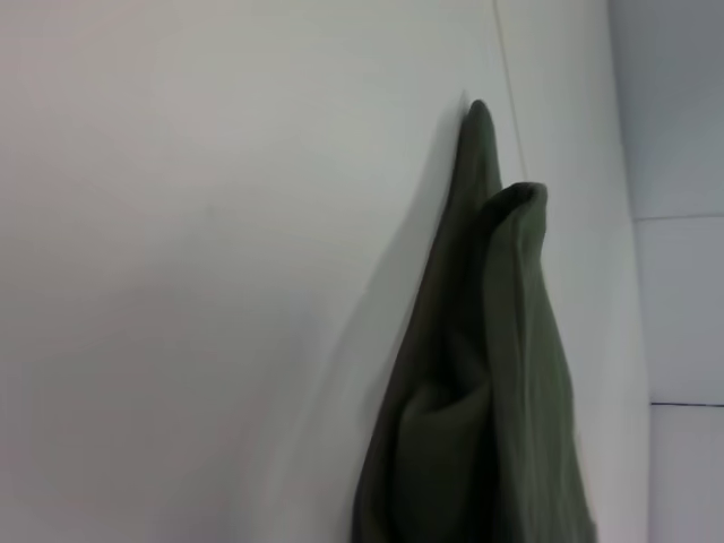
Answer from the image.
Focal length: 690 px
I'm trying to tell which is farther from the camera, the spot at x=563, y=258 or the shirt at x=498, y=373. The spot at x=563, y=258, it's more distant.
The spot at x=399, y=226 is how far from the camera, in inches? Its depth is about 8.8 in.
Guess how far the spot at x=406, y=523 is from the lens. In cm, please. It's roughly 19.5 cm from the lens.
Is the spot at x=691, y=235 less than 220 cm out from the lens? Yes
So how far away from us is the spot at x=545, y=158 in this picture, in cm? Maybe 45.7 cm.
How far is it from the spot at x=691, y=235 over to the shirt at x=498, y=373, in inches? That's roughly 36.6 in.
